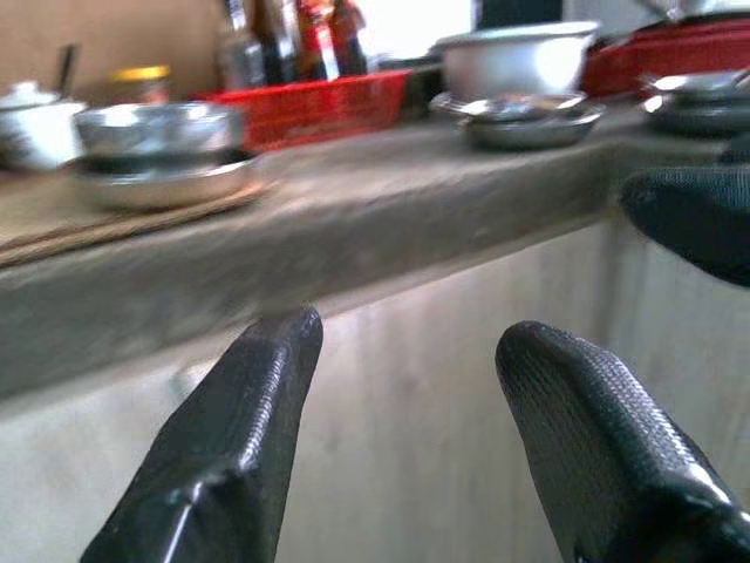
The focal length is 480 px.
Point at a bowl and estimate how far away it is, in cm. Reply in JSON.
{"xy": [530, 59], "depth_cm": 64.9}
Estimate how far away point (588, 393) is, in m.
0.068
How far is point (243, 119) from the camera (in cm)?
42.2
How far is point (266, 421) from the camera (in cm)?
6.2
